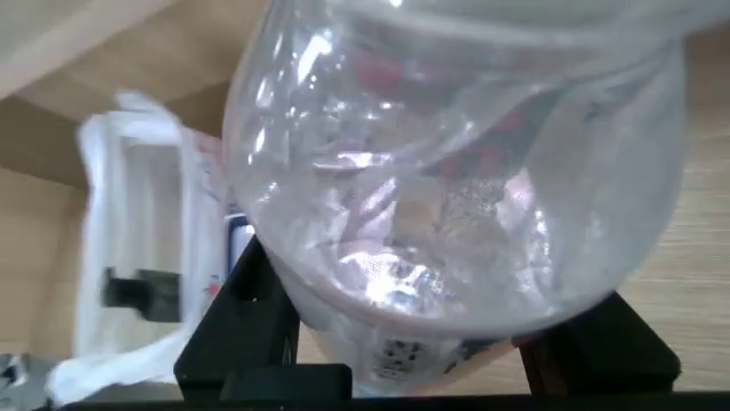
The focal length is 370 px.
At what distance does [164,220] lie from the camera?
550 mm

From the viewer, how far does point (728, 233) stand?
280mm

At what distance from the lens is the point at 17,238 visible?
695 millimetres

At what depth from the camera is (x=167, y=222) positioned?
55.1cm

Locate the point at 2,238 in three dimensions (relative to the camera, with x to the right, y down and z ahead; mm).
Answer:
(-667, 63, 678)

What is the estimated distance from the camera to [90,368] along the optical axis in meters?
0.417

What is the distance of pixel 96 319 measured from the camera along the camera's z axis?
0.490 m

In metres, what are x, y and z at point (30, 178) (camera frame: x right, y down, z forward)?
(-0.642, -0.048, 0.706)

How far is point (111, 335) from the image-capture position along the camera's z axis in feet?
1.614

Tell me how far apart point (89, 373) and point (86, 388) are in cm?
1.6

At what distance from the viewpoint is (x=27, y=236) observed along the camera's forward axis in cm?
70.7

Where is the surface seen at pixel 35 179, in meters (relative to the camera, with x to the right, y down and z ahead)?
(-0.637, -0.047, 0.712)

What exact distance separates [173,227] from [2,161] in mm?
415

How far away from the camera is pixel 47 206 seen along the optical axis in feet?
2.373
